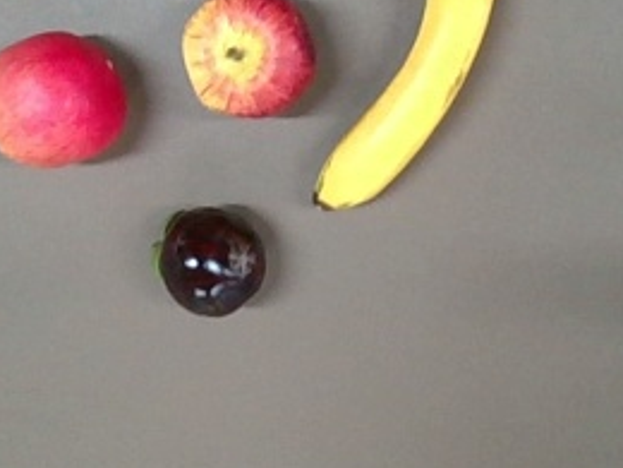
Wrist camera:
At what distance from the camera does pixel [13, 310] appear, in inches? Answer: It's roughly 23.2 inches from the lens.
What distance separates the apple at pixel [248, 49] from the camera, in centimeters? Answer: I'd say 47.1 centimeters.
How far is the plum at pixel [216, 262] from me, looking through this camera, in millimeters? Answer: I'd say 511 millimeters.
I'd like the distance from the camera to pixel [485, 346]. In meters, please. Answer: I'd estimate 0.548 meters.
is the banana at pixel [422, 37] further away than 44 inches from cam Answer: no
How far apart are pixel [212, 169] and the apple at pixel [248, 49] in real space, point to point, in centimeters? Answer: 10.2 centimeters
